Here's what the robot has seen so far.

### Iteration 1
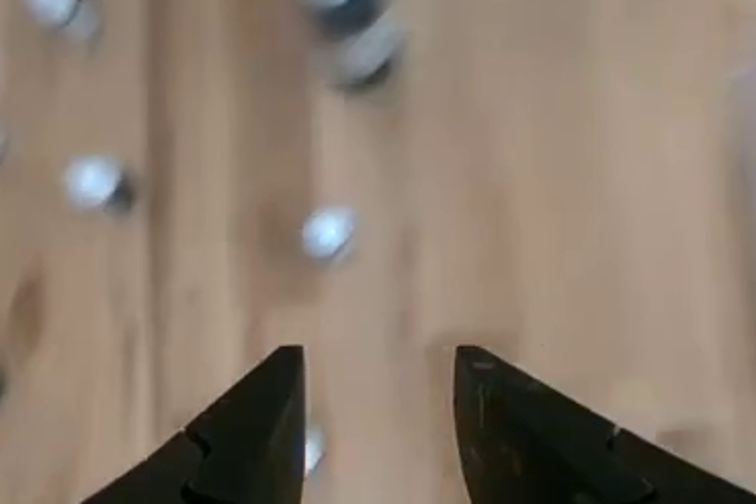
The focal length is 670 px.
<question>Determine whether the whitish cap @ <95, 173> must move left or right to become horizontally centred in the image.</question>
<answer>right</answer>

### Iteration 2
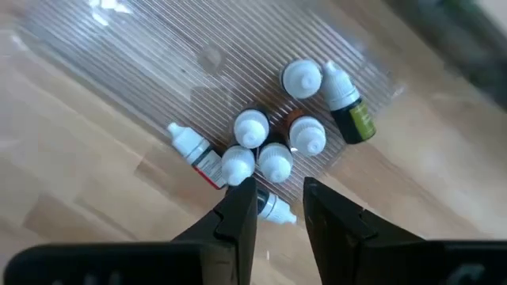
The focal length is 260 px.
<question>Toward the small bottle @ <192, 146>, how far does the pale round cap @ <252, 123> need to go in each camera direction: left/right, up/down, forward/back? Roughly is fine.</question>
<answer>4cm to the left, 1cm down, 3cm forward</answer>
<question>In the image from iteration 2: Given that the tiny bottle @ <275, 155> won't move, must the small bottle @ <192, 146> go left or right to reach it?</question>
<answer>right</answer>
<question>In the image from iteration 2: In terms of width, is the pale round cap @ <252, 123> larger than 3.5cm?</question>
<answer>no</answer>
